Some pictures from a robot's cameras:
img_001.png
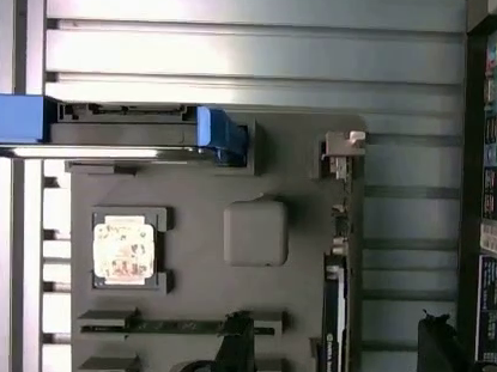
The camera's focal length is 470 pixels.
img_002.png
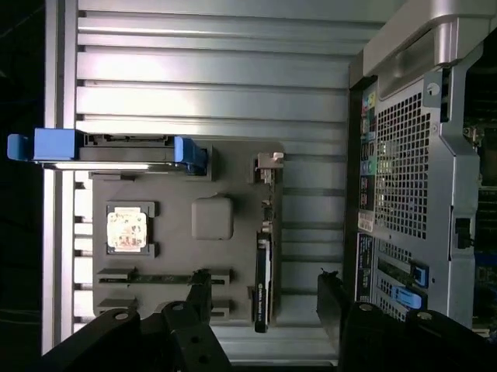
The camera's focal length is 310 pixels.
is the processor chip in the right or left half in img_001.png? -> left
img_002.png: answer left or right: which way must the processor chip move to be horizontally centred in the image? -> right
